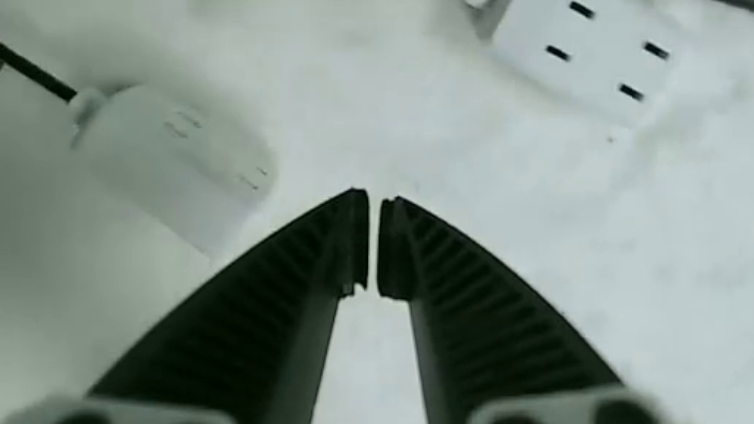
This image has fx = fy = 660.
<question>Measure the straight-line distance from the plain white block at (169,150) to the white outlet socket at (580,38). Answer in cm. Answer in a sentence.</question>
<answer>Going straight from the plain white block to the white outlet socket covers 11 centimeters.</answer>
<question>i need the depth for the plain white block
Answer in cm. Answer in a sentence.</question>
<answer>The range from the camera to the plain white block is 17 centimeters.</answer>
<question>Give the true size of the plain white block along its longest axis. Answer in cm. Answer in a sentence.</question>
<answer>End to end, the plain white block spans about 5 centimeters.</answer>
